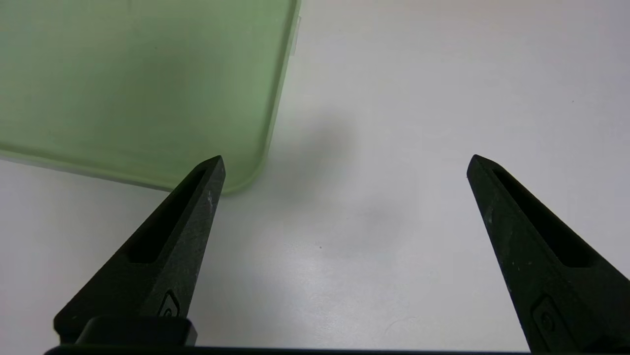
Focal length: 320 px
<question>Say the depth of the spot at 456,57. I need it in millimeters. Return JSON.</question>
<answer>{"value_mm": 253}</answer>
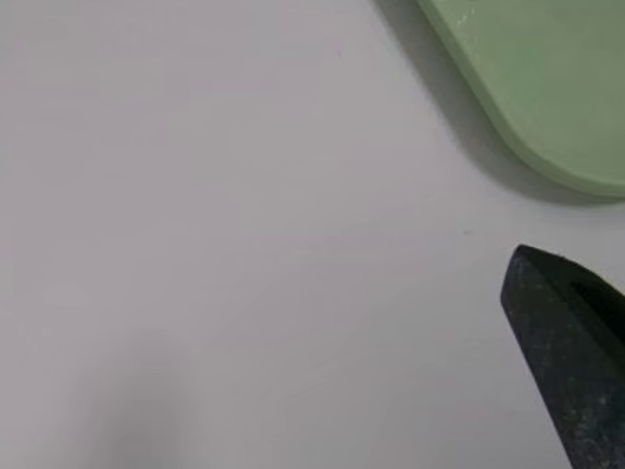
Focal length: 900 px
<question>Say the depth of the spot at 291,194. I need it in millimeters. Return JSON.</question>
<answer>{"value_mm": 260}</answer>
